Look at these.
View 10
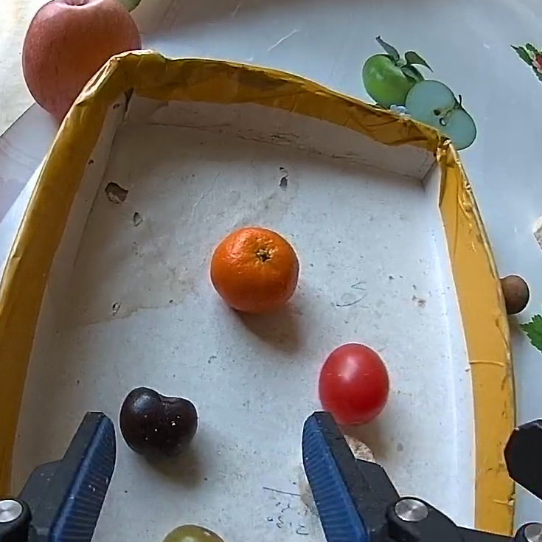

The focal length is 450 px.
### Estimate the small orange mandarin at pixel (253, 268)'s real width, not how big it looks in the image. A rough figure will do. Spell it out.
Four centimetres

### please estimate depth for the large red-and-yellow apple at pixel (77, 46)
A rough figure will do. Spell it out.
Nineteen centimetres

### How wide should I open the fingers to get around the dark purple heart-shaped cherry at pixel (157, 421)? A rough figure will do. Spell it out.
Three centimetres

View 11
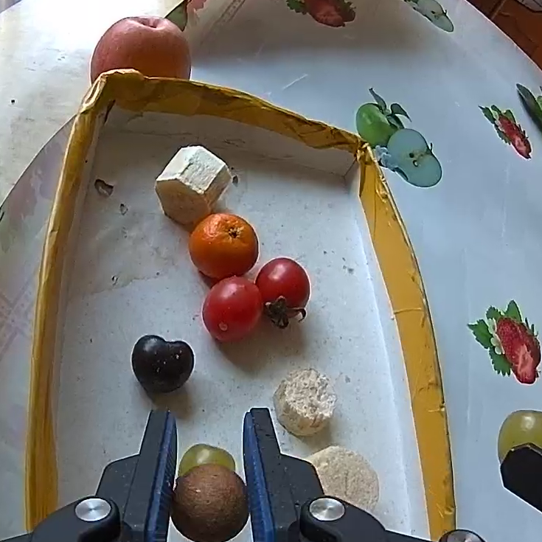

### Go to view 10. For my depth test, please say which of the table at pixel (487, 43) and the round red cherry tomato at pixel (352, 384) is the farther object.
The table

